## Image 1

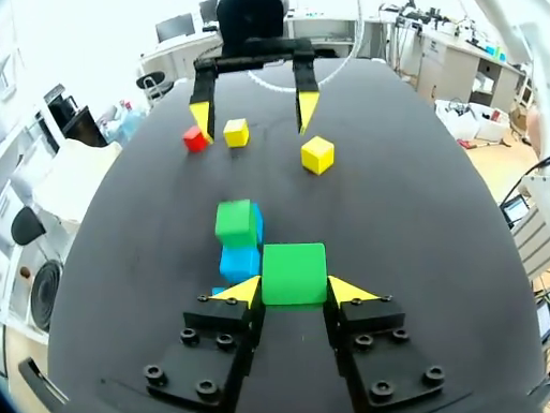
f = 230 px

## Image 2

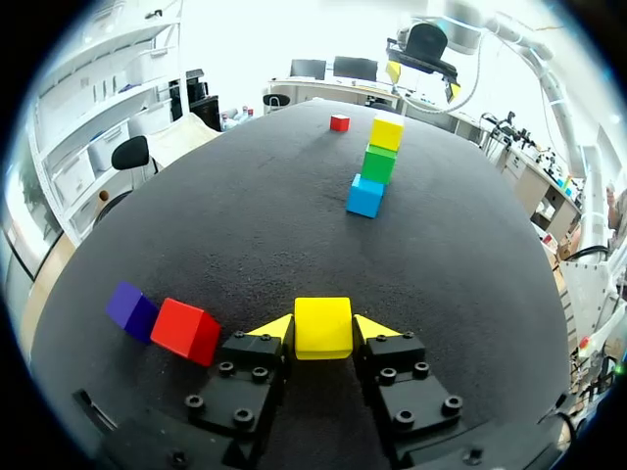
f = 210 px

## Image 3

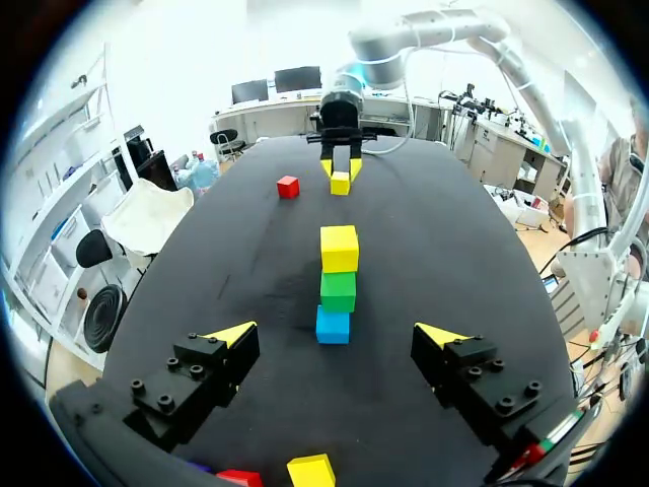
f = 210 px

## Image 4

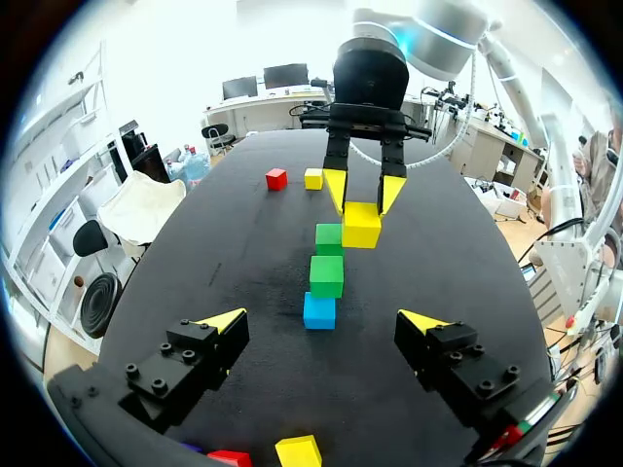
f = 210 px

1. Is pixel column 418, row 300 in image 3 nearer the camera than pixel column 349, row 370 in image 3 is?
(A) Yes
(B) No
(B) No
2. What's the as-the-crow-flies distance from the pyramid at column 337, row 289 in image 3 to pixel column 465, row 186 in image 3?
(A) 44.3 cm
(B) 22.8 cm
(A) 44.3 cm
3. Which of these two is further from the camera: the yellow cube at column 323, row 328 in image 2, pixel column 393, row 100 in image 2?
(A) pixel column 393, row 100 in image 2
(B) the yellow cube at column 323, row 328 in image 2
(A) pixel column 393, row 100 in image 2
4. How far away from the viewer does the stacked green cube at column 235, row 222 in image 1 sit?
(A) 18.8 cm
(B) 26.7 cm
(A) 18.8 cm
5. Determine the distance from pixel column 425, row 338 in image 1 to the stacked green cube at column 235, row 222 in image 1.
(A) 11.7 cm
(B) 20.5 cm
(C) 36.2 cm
(B) 20.5 cm
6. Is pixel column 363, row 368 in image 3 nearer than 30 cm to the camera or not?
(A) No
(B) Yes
(B) Yes
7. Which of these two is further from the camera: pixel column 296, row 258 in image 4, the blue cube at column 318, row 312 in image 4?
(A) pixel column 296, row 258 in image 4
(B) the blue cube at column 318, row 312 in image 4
(A) pixel column 296, row 258 in image 4
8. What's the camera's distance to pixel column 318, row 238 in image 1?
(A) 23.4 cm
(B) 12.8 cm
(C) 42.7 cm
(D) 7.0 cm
(A) 23.4 cm
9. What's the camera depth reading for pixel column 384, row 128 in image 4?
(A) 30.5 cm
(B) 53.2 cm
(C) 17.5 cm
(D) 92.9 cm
(C) 17.5 cm
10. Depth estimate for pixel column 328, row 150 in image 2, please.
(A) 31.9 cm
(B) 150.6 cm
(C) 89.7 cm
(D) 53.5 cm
(A) 31.9 cm
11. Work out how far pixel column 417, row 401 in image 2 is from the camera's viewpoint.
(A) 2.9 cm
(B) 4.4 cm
(B) 4.4 cm
